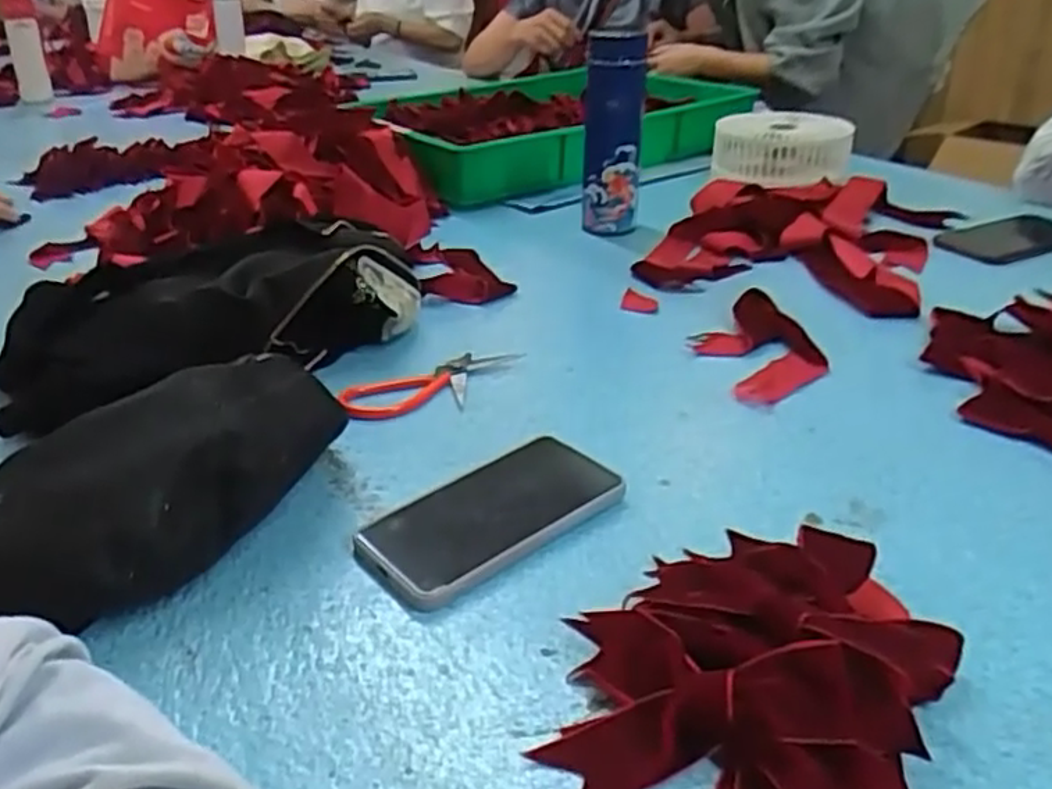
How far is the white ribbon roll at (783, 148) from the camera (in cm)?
111.1
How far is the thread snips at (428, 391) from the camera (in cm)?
69.5
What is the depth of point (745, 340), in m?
0.714
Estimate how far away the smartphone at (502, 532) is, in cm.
53.8
